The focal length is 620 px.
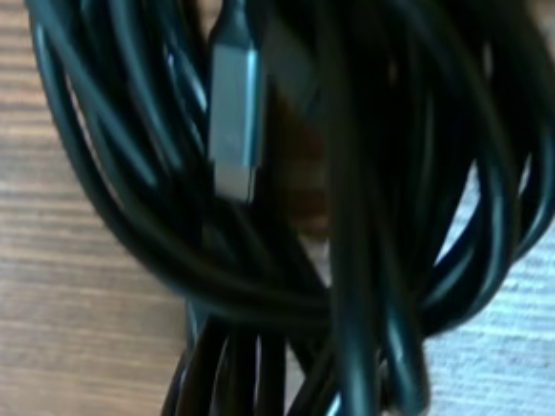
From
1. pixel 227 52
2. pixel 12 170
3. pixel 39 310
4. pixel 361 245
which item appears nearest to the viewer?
pixel 361 245

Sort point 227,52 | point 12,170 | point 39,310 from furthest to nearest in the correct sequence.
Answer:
point 39,310
point 12,170
point 227,52

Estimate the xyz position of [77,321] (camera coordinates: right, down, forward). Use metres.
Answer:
(-0.050, 0.029, 0.167)

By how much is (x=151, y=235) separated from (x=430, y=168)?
0.06 meters

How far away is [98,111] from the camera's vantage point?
0.380ft

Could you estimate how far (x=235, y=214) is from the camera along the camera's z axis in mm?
117

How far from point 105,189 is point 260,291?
0.04m

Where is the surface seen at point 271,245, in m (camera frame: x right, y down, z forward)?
(-0.001, 0.007, 0.117)

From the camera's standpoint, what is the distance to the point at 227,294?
112mm

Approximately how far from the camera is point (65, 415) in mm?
191

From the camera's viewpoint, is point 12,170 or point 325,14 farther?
point 12,170

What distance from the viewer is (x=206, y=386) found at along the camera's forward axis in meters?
0.11

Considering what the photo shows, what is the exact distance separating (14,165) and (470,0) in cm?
10.7

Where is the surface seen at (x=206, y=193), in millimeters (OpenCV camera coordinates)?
(-12, -2, 118)

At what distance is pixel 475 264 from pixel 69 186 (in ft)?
0.30

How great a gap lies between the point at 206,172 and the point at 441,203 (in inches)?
1.76

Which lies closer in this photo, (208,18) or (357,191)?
(357,191)

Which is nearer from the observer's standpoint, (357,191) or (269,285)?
(357,191)

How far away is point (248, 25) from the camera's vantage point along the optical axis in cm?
9.9

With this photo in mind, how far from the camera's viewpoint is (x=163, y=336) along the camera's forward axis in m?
0.16

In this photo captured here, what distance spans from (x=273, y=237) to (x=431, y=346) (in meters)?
0.05

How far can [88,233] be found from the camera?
0.15 metres

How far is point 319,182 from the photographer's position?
0.403 ft
